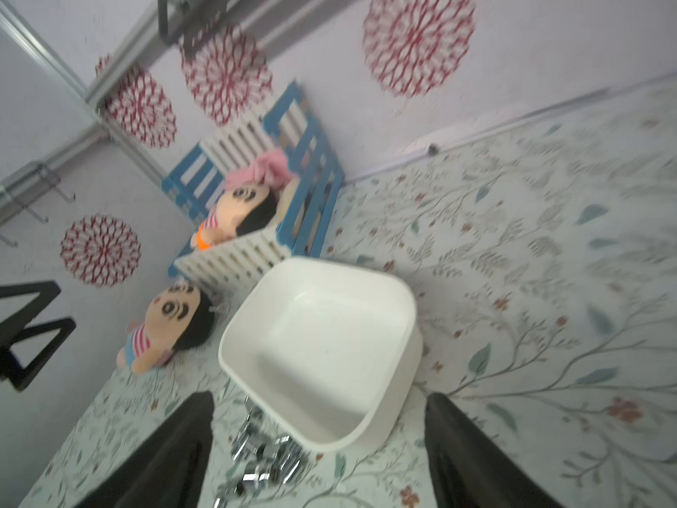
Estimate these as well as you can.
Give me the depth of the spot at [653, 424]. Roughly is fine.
0.20 meters, roughly.

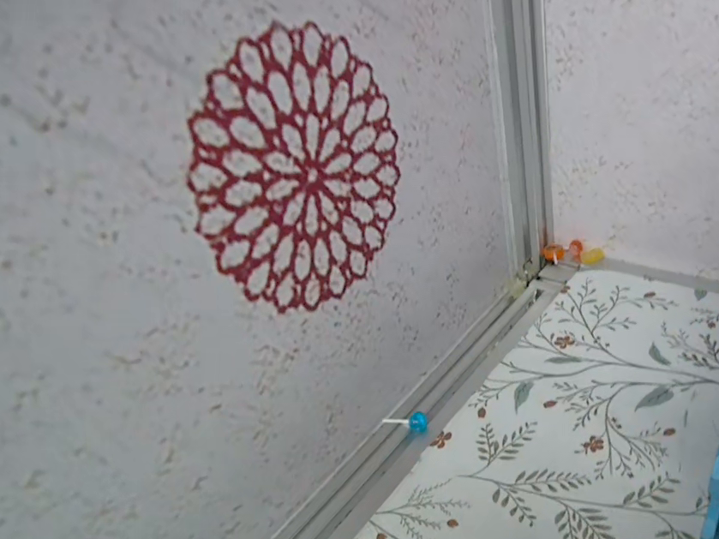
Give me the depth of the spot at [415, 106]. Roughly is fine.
0.45 meters, roughly.

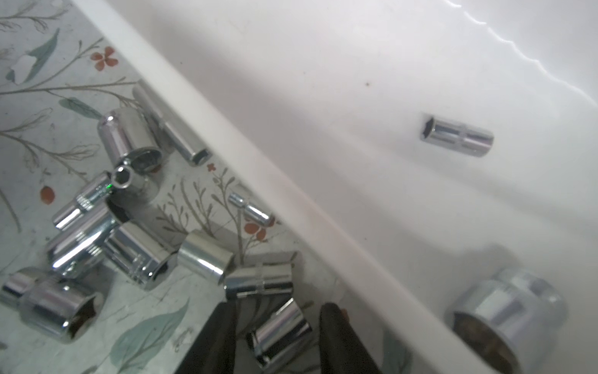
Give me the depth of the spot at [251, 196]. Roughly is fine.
0.11 meters, roughly.

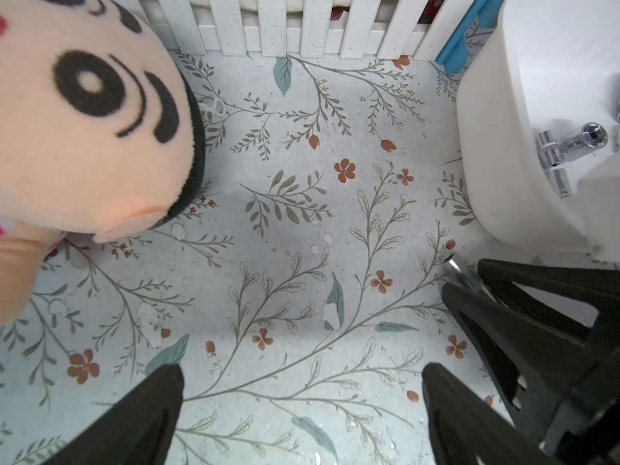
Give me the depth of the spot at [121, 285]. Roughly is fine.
0.17 meters, roughly.

